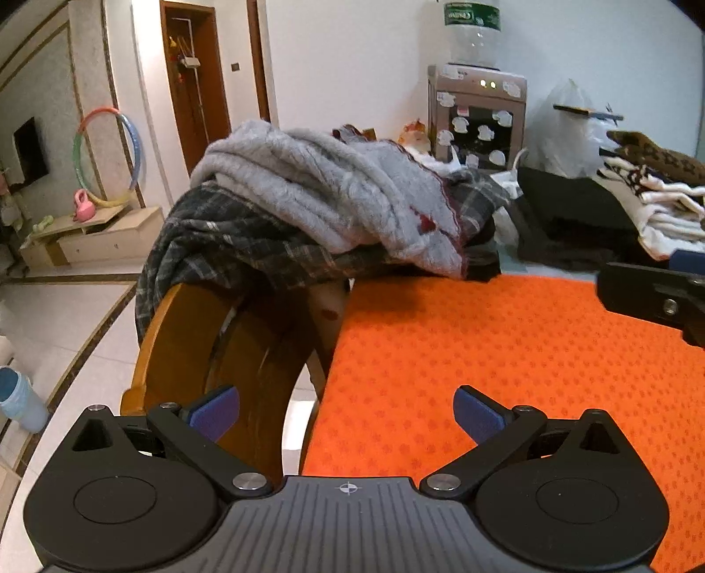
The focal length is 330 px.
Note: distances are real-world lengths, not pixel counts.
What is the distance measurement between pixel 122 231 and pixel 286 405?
2.326 m

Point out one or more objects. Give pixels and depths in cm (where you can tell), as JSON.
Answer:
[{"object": "clear bottle", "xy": [472, 46]}, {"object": "folded black garment", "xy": [569, 207], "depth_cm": 48.4}, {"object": "orange dotted mat", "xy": [485, 366], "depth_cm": 38.8}, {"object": "wooden chair", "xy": [185, 353], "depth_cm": 34.6}, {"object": "dark grey checked garment", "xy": [220, 251], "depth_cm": 36.2}]

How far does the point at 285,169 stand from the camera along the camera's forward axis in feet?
1.026

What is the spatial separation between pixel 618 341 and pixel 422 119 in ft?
3.127

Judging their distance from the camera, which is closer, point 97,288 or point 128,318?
point 128,318

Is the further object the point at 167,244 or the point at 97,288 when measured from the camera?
the point at 97,288

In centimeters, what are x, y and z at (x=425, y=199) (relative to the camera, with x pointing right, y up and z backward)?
(9.1, 13.1, -37.7)

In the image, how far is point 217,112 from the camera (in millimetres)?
2853

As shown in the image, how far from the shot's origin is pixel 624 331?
407mm

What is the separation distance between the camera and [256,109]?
2.817 m

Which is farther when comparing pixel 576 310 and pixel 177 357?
pixel 576 310

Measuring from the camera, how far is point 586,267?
1.729 feet

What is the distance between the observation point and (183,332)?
0.353 meters

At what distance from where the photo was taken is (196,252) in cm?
35.6

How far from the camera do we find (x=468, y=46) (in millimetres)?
705

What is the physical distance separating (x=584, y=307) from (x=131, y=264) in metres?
2.816

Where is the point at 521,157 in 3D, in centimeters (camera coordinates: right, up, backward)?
(52.6, 46.1, -83.9)

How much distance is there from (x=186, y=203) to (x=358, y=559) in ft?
1.347
